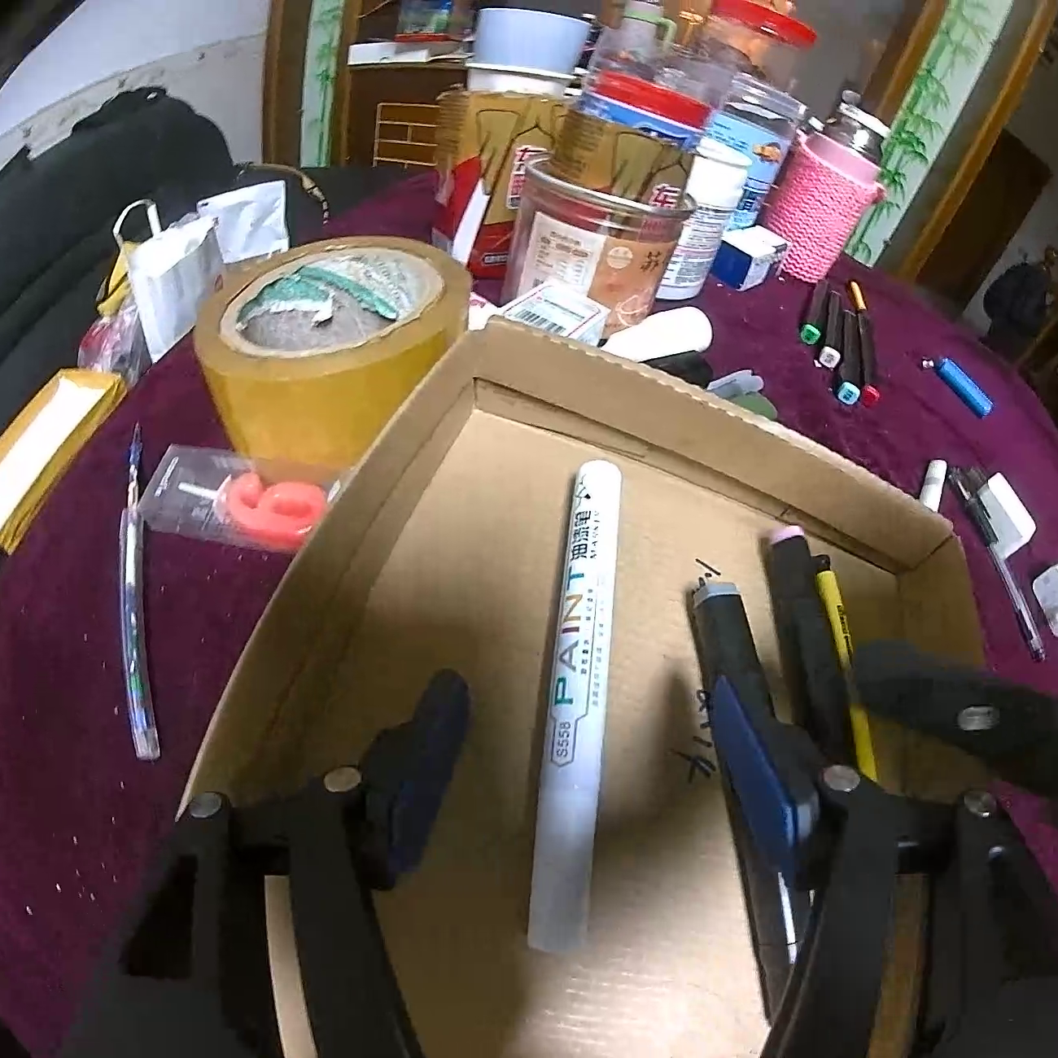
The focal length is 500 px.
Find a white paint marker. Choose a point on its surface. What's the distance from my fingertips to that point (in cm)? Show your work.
Where the fingertips would meet: at (591, 677), depth ~ 13.1 cm
White paint marker: at (575, 676), depth ~ 12.6 cm
Forward = object depth - fingertip depth = 12.6 - 13.1 = -0.5 cm
Right of the fingertips ~ -0.4 cm
Down from the fingertips ~ -0.1 cm
Distance = sqrt(forward**2 + right**2 + down**2) = sqrt((-0.5)**2 + (-0.4)**2 + (-0.1)**2) = 0.6 cm
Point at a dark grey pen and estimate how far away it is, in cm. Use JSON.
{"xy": [729, 643], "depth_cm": 14.1}
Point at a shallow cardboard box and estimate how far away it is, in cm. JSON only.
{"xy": [660, 382], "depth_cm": 15.3}
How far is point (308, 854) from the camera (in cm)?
5.5
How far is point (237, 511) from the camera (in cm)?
13.7
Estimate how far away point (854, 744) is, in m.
0.133
